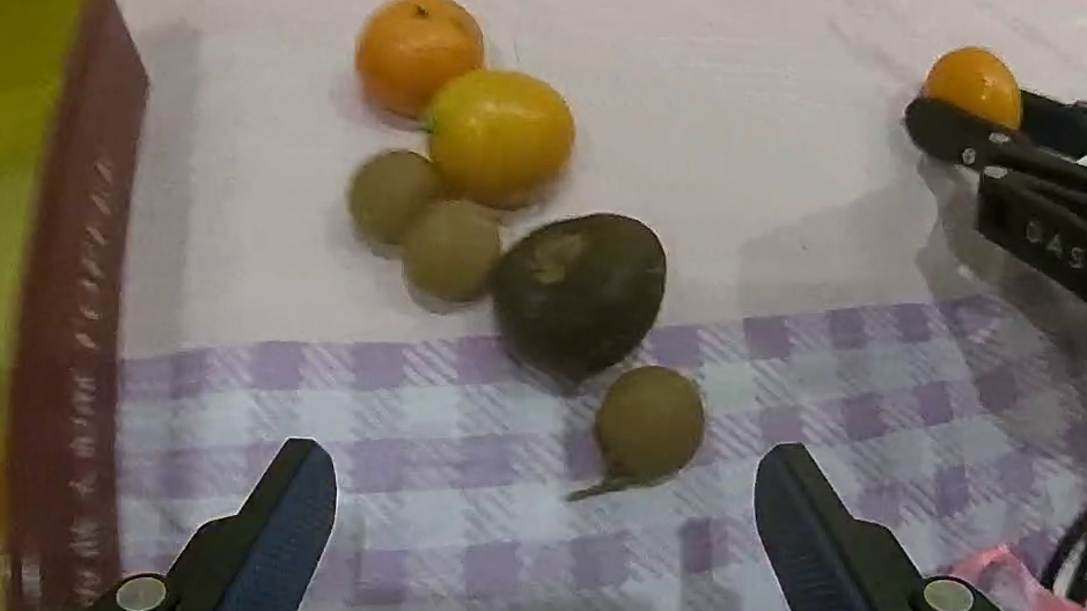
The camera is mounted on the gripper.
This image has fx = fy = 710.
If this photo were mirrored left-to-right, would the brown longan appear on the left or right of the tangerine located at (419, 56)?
Left
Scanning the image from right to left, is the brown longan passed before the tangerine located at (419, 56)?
Yes
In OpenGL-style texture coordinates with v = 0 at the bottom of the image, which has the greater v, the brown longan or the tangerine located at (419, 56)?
The tangerine
